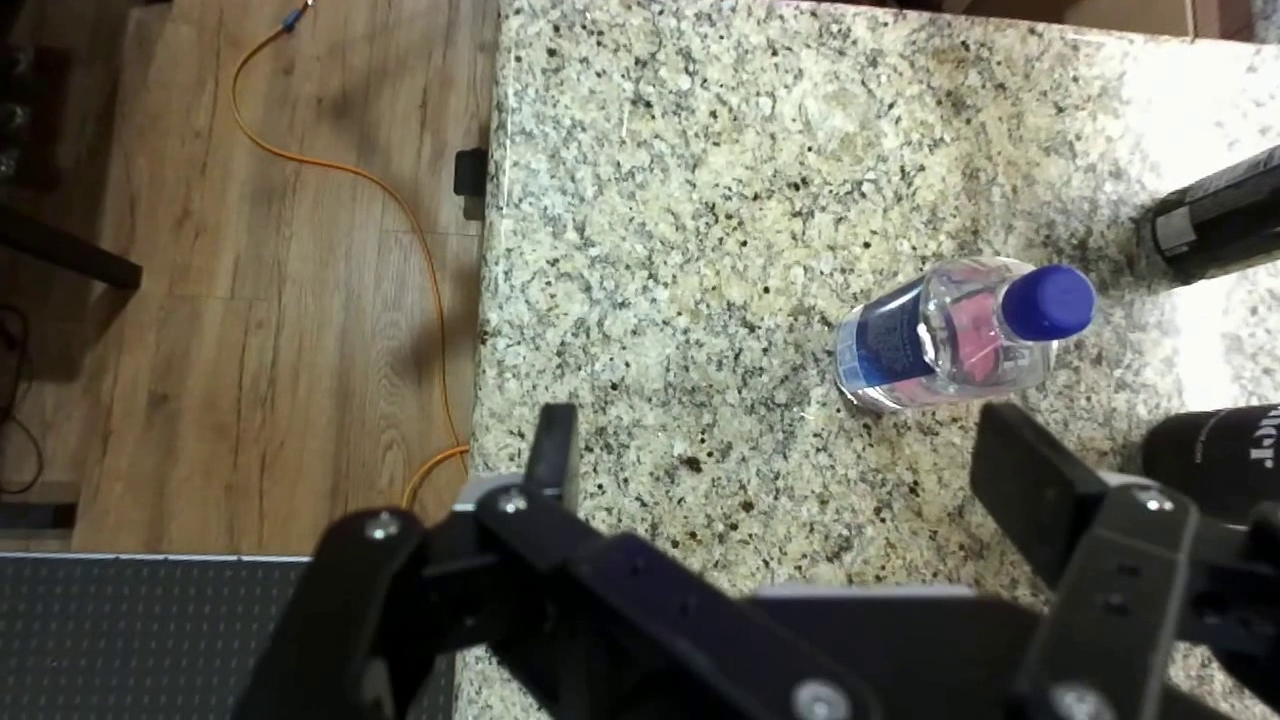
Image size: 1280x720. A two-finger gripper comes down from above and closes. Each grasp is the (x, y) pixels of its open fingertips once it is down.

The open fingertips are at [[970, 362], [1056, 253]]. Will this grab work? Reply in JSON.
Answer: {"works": true}

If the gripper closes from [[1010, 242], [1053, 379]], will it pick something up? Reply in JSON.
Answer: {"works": true}

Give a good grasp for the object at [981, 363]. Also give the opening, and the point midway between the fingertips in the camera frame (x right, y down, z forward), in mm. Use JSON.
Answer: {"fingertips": [[992, 230], [1066, 390]], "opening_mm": 76, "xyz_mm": [166, -22, 317]}

